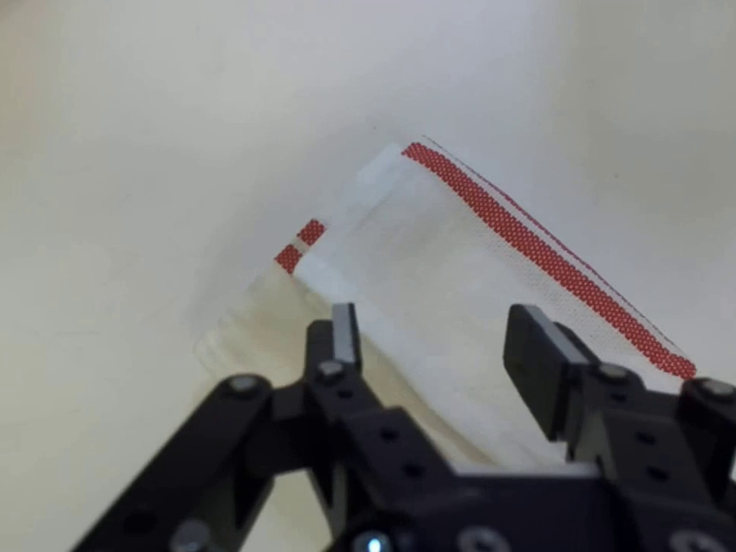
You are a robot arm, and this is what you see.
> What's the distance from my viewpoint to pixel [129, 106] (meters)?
0.279 meters
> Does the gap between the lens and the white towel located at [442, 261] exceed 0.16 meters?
yes
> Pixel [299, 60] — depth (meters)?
0.271 meters
